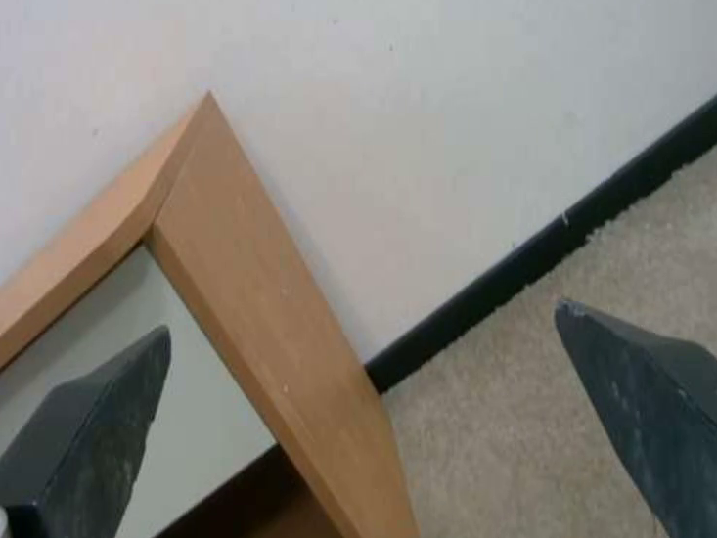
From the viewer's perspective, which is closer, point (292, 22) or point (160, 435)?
point (160, 435)

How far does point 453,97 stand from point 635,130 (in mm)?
308

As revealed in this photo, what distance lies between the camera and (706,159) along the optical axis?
0.76 m

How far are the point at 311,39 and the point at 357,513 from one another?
449 millimetres

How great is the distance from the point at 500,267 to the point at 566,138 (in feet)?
0.58

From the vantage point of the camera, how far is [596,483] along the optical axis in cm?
53.5

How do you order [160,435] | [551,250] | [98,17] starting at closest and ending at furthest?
[160,435], [98,17], [551,250]

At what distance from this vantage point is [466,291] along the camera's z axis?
0.79 meters

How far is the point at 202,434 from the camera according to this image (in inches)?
14.37

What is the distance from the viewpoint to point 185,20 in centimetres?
59.5

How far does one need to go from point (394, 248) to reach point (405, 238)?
21 millimetres

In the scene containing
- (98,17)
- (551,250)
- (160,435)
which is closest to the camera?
(160,435)

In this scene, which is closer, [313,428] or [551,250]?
[313,428]

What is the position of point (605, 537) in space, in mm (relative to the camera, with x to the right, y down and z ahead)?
(253, 206, 496)

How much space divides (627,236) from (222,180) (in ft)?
1.98

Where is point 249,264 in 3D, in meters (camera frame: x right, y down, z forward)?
(-0.103, -0.003, 0.446)

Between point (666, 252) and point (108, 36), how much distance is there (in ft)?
2.55

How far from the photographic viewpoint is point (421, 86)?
68.2 centimetres

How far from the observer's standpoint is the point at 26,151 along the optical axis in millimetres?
603

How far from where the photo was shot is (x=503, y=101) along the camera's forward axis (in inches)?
28.11

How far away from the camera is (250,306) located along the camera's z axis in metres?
0.40

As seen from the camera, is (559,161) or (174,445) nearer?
(174,445)

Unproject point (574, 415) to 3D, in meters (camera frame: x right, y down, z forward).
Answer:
(0.266, 0.135, 0.599)
